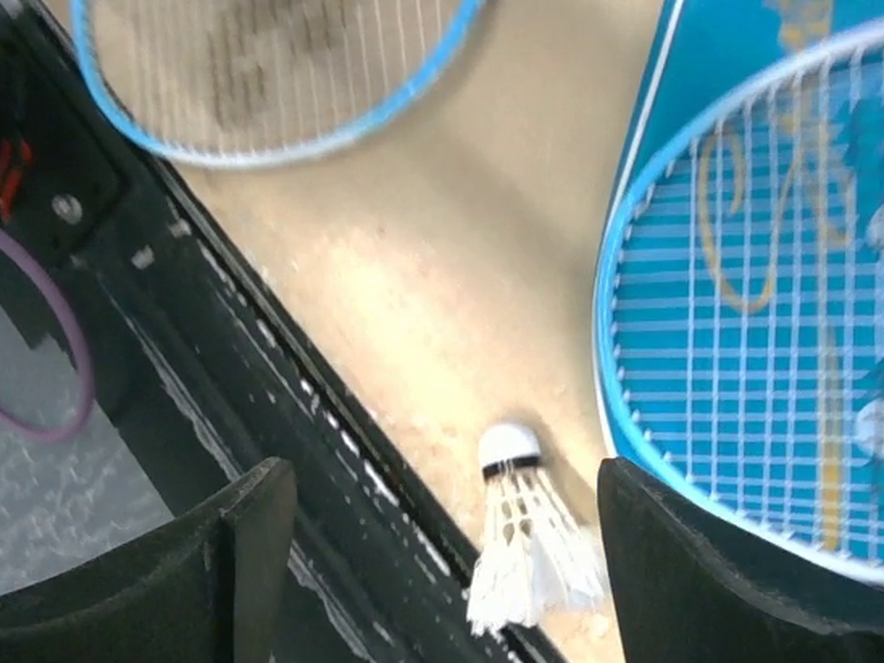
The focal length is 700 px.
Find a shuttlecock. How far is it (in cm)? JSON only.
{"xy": [542, 568], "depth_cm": 26.5}
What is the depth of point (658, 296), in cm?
26.6
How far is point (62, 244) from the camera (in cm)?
38.2
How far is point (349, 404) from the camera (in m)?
0.34
